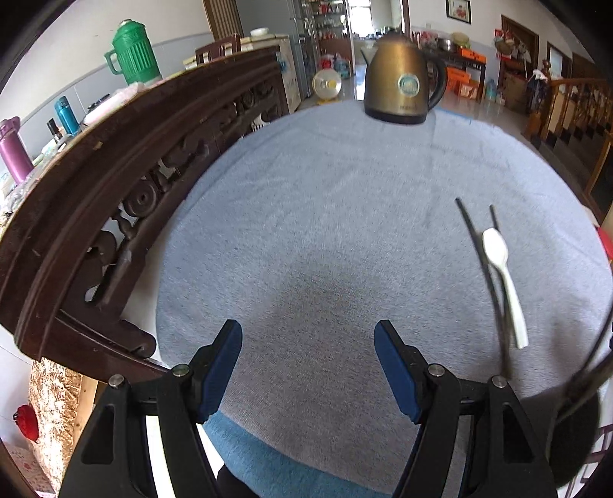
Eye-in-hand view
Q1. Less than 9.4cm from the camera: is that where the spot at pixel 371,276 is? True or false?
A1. False.

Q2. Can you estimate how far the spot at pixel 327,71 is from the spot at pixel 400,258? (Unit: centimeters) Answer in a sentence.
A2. Measured point to point, the spot at pixel 400,258 and the spot at pixel 327,71 are 244.2cm apart.

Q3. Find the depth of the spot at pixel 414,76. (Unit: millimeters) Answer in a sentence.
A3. Seen from the camera, the spot at pixel 414,76 lies at a depth of 333mm.

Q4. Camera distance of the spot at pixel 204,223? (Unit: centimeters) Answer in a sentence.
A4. From the lens, the spot at pixel 204,223 is about 30.6cm away.

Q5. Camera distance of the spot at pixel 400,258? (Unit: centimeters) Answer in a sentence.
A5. The spot at pixel 400,258 has a depth from the camera of 23.2cm.

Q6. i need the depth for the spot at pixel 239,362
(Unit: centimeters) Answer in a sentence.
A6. The spot at pixel 239,362 is at a depth of 19.1cm.

